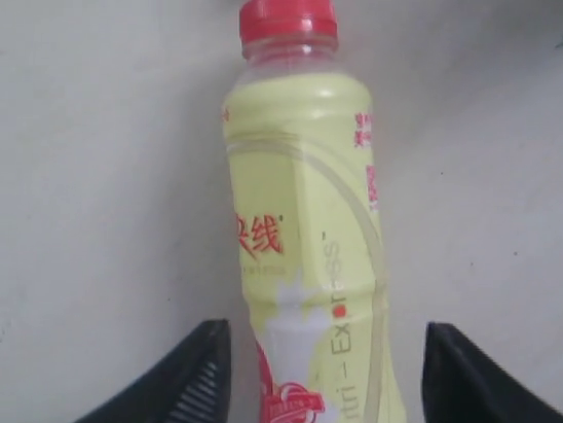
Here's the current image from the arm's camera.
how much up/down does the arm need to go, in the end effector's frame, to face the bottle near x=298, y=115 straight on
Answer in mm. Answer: 44 mm up
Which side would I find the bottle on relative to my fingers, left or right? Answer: left
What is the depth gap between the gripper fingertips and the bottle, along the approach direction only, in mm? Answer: approx. 86 mm
